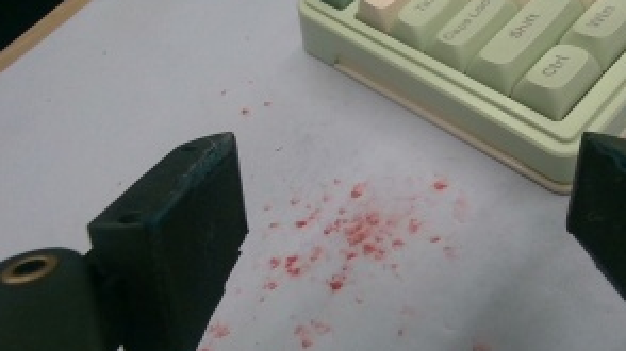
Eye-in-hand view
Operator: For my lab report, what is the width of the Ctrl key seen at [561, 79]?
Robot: 2.2 cm.
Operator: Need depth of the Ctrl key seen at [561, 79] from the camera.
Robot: 13.6 cm.
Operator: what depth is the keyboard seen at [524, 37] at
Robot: 14.8 cm.
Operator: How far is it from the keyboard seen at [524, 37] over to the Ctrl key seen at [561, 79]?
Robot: 2.2 cm.
